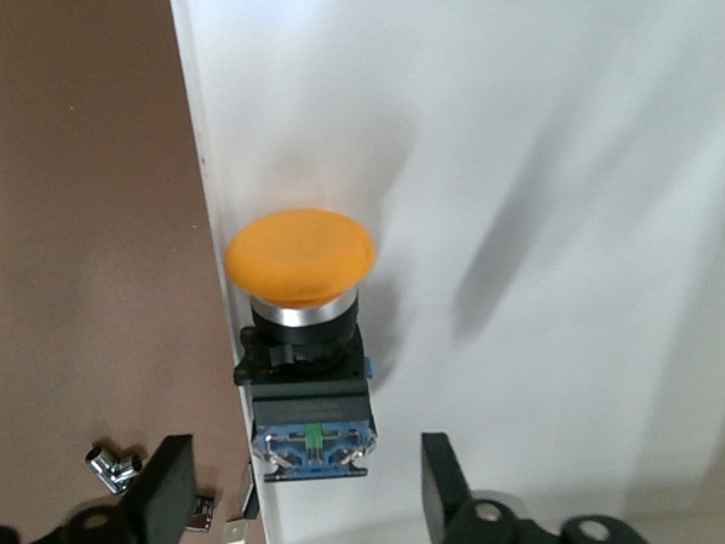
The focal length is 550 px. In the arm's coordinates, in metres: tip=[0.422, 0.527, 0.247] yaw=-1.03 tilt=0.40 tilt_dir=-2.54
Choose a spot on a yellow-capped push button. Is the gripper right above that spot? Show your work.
Yellow-capped push button: pixel (293, 259)
Where the gripper would land: (310, 301)
Offset right in the image ≈ -0.007 m
Offset up in the image ≈ 0.015 m
Image right, in the arm's axes = (cos(yaw), sin(yaw)) = (cos(-1.03), sin(-1.03)) = (0.515, -0.857)
Image up, in the arm's axes = (-sin(yaw), cos(yaw)) = (0.857, 0.515)
Move = offset right × image right + offset up × image up = -0.007 × (0.515, -0.857) + 0.015 × (0.857, 0.515) = (0.009, 0.014) m
Goal = tip + move = (0.422, 0.527) + (0.009, 0.014) = (0.431, 0.541) m
Distance to move = √(0.009² + 0.014²) = 0.017 m
Lined up (within 0.02 m)? 0.017 < 0.02, so yes
